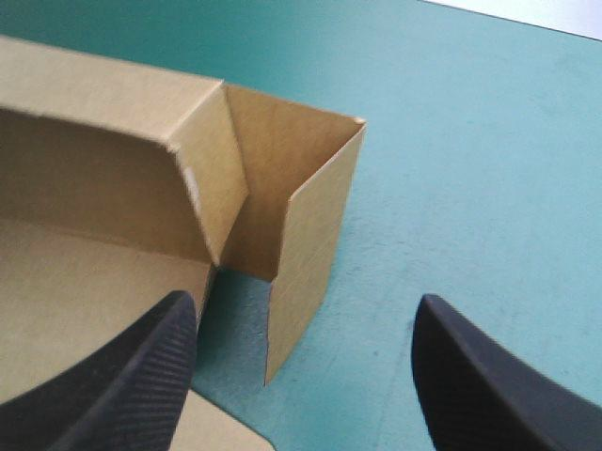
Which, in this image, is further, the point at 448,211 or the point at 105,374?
the point at 448,211

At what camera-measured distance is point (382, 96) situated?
0.490 metres

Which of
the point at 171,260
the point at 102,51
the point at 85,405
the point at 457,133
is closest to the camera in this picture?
the point at 85,405

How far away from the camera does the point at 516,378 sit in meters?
0.081

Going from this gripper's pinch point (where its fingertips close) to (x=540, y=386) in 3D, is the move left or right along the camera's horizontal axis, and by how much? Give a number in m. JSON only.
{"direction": "right", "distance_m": 0.039}

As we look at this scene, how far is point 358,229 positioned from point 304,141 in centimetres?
15.6

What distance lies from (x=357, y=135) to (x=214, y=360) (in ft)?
0.789

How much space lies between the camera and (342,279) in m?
0.427

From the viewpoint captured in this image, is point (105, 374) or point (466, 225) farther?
point (466, 225)

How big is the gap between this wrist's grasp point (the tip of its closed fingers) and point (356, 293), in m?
0.308

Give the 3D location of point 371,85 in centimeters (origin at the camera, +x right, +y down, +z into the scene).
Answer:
(7.6, -12.6, 49.5)

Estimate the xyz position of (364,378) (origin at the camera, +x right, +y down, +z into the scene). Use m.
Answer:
(0.055, 0.149, 0.398)

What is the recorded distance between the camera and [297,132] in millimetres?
309

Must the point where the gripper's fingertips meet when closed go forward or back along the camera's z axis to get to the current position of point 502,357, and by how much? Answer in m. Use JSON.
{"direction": "back", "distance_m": 0.034}

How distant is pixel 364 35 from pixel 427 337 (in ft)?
1.522

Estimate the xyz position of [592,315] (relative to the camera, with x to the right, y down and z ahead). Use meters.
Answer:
(0.254, 0.097, 0.408)

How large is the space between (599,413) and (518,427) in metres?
0.014

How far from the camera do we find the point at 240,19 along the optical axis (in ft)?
1.741

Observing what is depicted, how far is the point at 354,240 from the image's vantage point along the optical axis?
440 millimetres

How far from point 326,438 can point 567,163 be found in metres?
0.341

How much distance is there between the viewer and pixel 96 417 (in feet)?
0.221

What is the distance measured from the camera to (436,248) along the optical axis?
434mm

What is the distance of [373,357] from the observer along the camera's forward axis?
1.323ft

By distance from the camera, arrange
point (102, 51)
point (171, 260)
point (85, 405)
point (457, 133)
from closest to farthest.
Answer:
point (85, 405)
point (171, 260)
point (457, 133)
point (102, 51)

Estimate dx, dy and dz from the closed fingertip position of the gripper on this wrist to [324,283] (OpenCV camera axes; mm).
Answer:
(20, 36, 274)

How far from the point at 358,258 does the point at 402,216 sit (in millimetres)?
59
